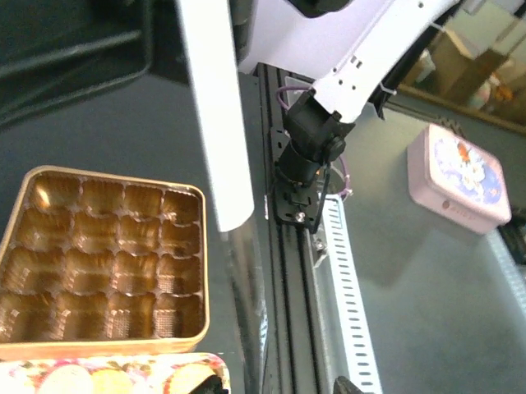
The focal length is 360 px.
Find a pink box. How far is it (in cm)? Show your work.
Location: (455, 171)
Endpoints: (408, 154), (508, 204)
Size in the image = √((508 − 408)² + (204 − 154)²) = 112 px
Physical size ≈ 21.1 cm
Depth = focal length × physical size / size in the image = 360 × 21.1 / 112 = 67.8 cm
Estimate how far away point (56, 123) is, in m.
0.468
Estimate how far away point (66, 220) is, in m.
0.373
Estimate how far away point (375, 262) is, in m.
0.541
